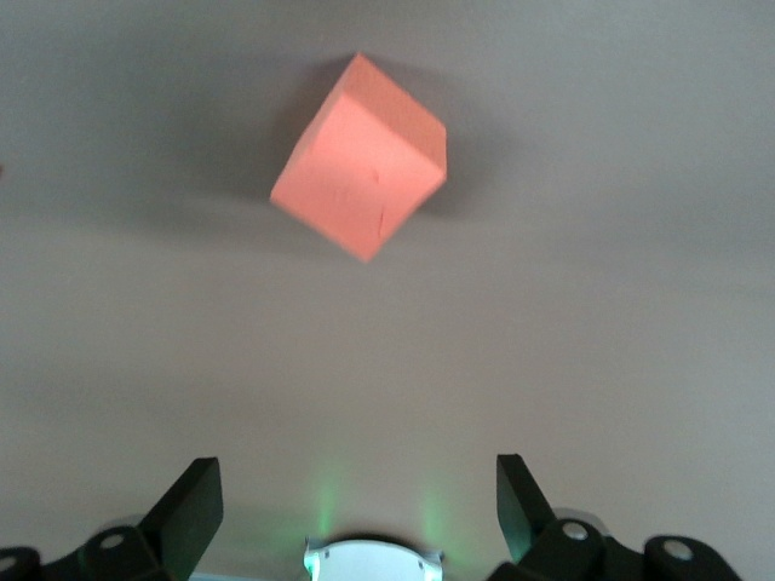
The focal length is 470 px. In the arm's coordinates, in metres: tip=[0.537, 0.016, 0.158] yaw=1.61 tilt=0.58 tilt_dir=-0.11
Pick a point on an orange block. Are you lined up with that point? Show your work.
Orange block: at (367, 162)
Going straight down, the gripper lands at: (397, 214)
Offset right in the image ≈ -0.010 m
Offset up in the image ≈ 0.059 m
Image right, in the arm's axes = (cos(yaw), sin(yaw)) = (cos(1.61), sin(1.61)) = (-0.039, 0.999)
Image up, in the arm's axes = (-sin(yaw), cos(yaw)) = (-0.999, -0.039)
Move = offset right × image right + offset up × image up = -0.010 × (-0.039, 0.999) + 0.059 × (-0.999, -0.039) = (-0.059, -0.012) m
New position = tip + move = (0.537, 0.016) + (-0.059, -0.012) = (0.478, 0.004) m
Distance to move = √((-0.059)² + (-0.012)²) = 0.060 m
Lined up (within 0.02 m)? 0.060 ≥ 0.02, so no
